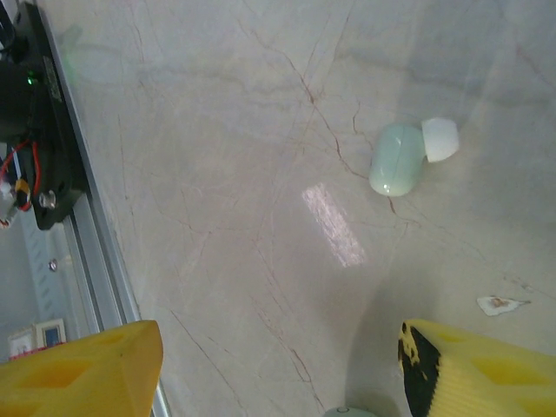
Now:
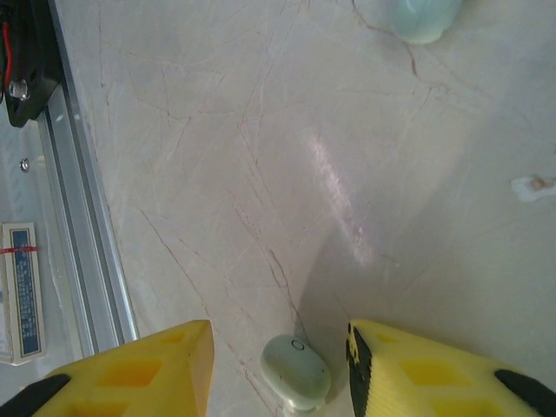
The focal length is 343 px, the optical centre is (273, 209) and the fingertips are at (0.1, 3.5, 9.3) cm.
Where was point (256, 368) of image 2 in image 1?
out of view
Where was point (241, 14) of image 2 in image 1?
[248, 152]
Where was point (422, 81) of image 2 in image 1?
[400, 217]
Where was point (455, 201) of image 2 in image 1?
[439, 311]
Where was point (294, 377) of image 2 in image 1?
out of view
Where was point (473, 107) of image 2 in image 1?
[441, 241]
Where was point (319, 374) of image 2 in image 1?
out of view
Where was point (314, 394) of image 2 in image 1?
out of view
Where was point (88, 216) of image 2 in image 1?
[117, 314]
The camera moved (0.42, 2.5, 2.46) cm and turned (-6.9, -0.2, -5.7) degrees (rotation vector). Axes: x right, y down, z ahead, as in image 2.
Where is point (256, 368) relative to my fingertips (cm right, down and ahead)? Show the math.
Same point in image 1: out of view, so can't triangulate
Estimated depth ≈ 11.7 cm
Right of the camera = (x − centre x) × depth ÷ focal length = (256 − 273) × 11.7 ÷ 343 = -0.6 cm
Down from the camera = (y − centre y) × depth ÷ focal length = (368 − 209) × 11.7 ÷ 343 = 5.4 cm
Offset = (right, down, depth) − fingertips = (-0.6, 5.4, 11.7) − (0.1, 3.5, 9.3) = (-0.7, 1.9, 2.4) cm
Between the fingers? no
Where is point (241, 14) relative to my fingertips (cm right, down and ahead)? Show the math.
Same point in image 1: (248, 152)
Lens distortion: small
Corrected for the turn = (248, 152) rotated by (6.9, 0.2, 5.7) degrees = (257, 106)
Disparity in y = 106 − 14 = 92 px
Pixels from centre = 106 − 209 = -103 px
Depth = (focal length × move down − pixels from centre × move ahead) ÷ disparity = (343 × 2.5 − (-103) × 2.46) ÷ 92 = (857.5 − (-253.38)) ÷ 92 = 1110.88 ÷ 92 = 12.1 cm
Right of the camera = (x − centre x) × depth ÷ focal length = (241 − 273) × 12.1 ÷ 343 = -1.1 cm
Down from the camera = (y − centre y) × depth ÷ focal length = (14 − 209) × 12.1 ÷ 343 = -6.9 cm
Offset = (right, down, depth) − fingertips = (-1.1, -6.9, 12.1) − (0.1, 3.5, 9.3) = (-1.2, -10.4, 2.8) cm
Between the fingers? no
